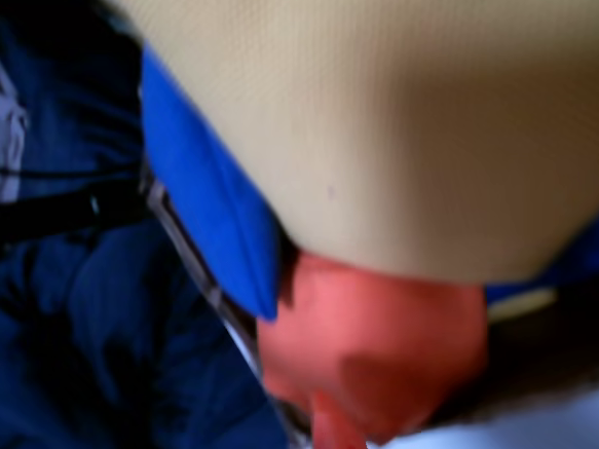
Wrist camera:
Estimate the distance from the camera to the point at (381, 283).
[1] 19.0 centimetres
[2] 9.8 centimetres
-> 2
Estimate the distance from the camera to the blue bag at (213, 219).
[1] 10.5 centimetres
[2] 38.6 centimetres
[3] 20.1 centimetres
[4] 74.2 centimetres
-> 1
Estimate the distance from the camera to the point at (287, 72).
[1] 9.7 centimetres
[2] 14.4 centimetres
[3] 4.4 centimetres
[4] 6.5 centimetres
-> 4
Estimate the distance from the camera to the yellow bag at (392, 116).
[1] 6.5 centimetres
[2] 11.7 centimetres
[3] 3.7 centimetres
-> 1
Estimate the distance from the camera to the orange bag at (372, 352).
[1] 9.7 centimetres
[2] 23.3 centimetres
[3] 15.0 centimetres
[4] 6.3 centimetres
-> 1
Estimate the distance from the camera to the point at (335, 386).
[1] 10.3 centimetres
[2] 18.7 centimetres
[3] 34.1 centimetres
-> 1
Which one's nearer, the point at (328, 336) or the point at (288, 124)?
[1] the point at (328, 336)
[2] the point at (288, 124)
-> 2
How far away does the point at (220, 293) sit from the point where this was shot?
[1] 16.2 centimetres
[2] 29.2 centimetres
-> 1
